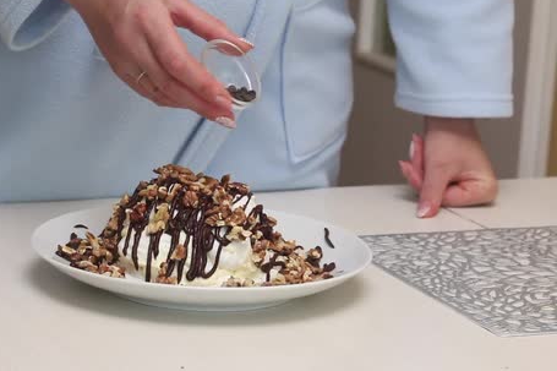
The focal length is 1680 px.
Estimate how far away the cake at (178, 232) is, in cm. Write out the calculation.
Edges: (59, 244), (331, 276)
Physical size ≈ 20.7 cm
Size in the image = √((331 − 59)² + (276 − 244)²) = 274 px
Depth = focal length × physical size ÷ size in the image = 1680 × 20.7 ÷ 274 = 126.9 cm
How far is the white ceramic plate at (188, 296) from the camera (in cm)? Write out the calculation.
Edges: (32, 247), (372, 256)
Physical size ≈ 25.3 cm
Size in the image = √((372 − 32)² + (256 − 247)²) = 340 px
Depth = focal length × physical size ÷ size in the image = 1680 × 25.3 ÷ 340 = 125.0 cm
